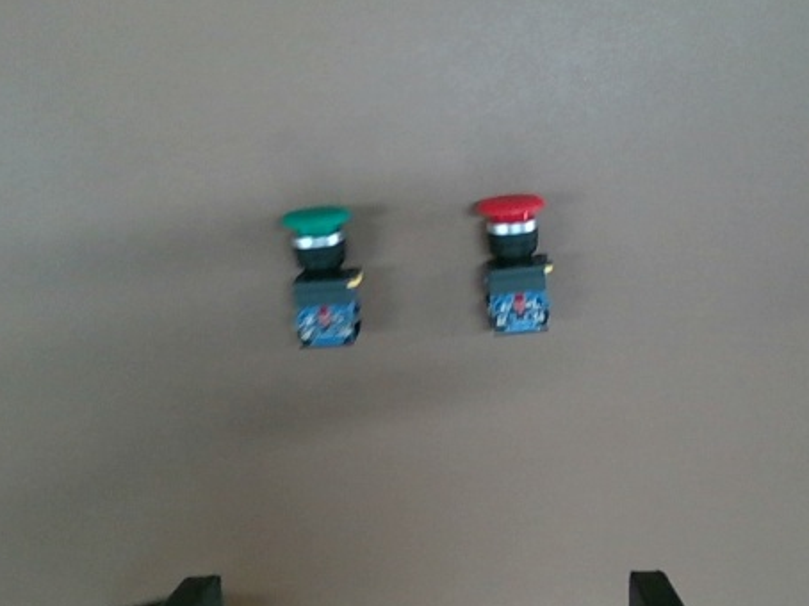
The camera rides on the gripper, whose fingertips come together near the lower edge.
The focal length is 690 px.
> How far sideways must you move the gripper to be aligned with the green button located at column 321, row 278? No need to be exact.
Something like 7 cm to the left.
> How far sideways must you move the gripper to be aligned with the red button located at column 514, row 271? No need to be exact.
Something like 4 cm to the right.
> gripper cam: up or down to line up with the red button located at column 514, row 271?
Up, in the camera frame.
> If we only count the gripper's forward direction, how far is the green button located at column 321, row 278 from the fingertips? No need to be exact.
Approximately 24 cm.
